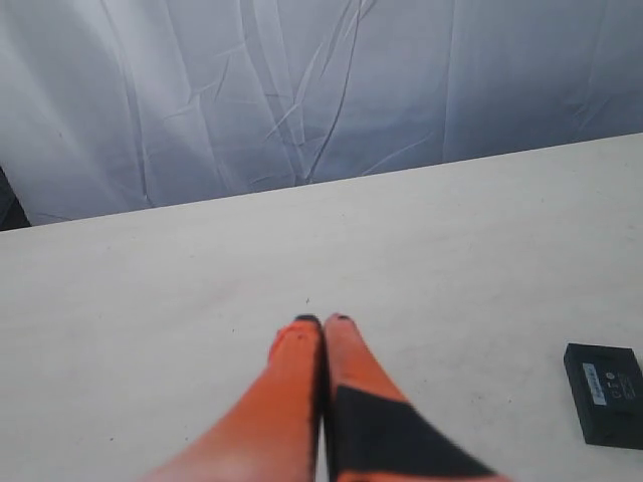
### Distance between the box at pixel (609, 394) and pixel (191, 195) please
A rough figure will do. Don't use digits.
sixty-four centimetres

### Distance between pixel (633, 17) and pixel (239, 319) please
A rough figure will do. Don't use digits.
seventy-six centimetres

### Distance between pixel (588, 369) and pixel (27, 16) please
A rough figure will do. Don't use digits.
seventy-three centimetres

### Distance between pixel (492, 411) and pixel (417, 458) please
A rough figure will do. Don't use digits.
thirty-nine centimetres

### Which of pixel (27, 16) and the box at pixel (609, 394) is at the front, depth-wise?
the box at pixel (609, 394)

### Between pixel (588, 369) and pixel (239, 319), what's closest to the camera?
pixel (588, 369)

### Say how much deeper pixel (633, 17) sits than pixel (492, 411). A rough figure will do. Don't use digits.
thirty-seven centimetres

